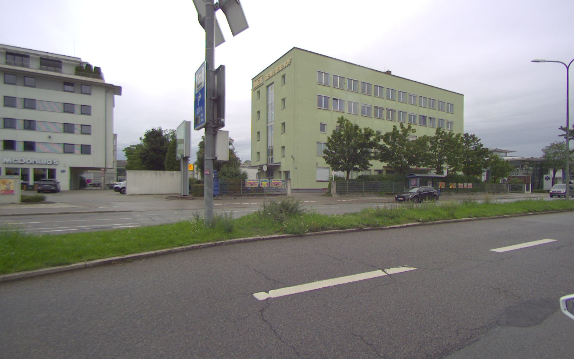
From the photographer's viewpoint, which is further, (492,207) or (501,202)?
(501,202)

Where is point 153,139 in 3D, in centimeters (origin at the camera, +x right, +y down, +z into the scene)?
(-1810, -543, 3938)

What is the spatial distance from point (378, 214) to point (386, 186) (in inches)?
995

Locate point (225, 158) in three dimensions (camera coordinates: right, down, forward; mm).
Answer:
(-1627, -565, 7560)

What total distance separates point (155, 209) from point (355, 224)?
13.1 m

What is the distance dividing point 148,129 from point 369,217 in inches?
1512

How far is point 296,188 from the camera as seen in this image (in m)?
40.0

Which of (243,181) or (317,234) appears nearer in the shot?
(317,234)

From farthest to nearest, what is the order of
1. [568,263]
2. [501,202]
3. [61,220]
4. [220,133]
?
[501,202], [61,220], [220,133], [568,263]

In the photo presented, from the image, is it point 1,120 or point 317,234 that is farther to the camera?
point 1,120

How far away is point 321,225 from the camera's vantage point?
27.3 feet

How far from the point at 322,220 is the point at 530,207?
519 inches

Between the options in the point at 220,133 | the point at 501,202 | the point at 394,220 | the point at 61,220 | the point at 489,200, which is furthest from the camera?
the point at 489,200

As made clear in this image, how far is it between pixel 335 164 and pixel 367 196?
4795 mm

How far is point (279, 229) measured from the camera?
25.5ft

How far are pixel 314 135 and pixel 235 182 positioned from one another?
1912 cm

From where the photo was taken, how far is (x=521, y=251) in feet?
20.8

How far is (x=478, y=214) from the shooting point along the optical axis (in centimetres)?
1231

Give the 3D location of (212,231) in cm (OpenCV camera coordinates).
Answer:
(-178, 112, 682)

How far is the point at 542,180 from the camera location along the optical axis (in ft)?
207

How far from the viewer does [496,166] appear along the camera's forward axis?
48858 millimetres

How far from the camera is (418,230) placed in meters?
8.86

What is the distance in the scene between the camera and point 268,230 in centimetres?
766
